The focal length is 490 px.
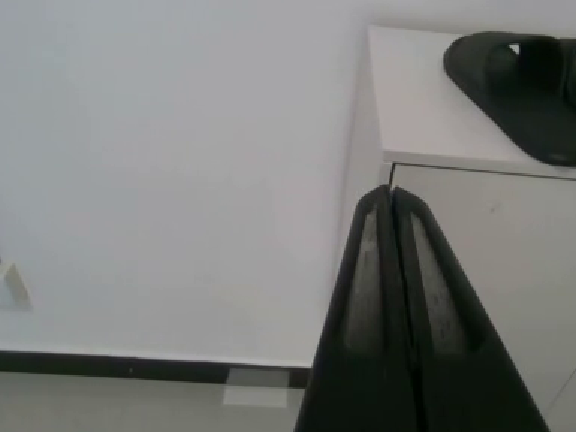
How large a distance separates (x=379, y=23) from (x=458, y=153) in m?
0.243

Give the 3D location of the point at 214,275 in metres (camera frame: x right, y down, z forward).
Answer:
(-0.099, 0.081, 0.689)

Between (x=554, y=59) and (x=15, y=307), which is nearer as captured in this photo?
(x=554, y=59)

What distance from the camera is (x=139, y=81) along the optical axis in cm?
52.5

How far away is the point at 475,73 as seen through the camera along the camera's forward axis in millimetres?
339

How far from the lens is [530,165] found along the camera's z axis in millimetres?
278

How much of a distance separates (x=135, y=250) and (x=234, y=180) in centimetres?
17.9

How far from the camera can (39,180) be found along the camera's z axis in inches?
24.03

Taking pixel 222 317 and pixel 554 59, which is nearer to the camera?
pixel 554 59

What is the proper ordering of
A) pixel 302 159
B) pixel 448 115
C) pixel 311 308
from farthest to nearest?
1. pixel 311 308
2. pixel 302 159
3. pixel 448 115

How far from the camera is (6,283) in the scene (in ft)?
2.281

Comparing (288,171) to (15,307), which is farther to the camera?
(15,307)

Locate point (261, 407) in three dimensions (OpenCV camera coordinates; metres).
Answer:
(-0.043, 0.313, 0.808)

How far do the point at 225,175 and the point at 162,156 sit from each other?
7.2 cm

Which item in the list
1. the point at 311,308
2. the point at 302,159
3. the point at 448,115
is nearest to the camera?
the point at 448,115

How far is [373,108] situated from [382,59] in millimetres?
75

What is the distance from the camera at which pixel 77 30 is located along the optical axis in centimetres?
49.9

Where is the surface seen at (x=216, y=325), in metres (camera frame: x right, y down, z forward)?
(-0.106, 0.164, 0.754)

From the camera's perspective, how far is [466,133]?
0.299 meters

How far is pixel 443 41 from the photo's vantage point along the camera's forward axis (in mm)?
442

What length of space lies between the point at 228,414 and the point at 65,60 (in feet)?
1.852

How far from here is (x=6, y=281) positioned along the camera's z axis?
695 millimetres

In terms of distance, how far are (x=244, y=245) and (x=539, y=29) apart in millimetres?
423
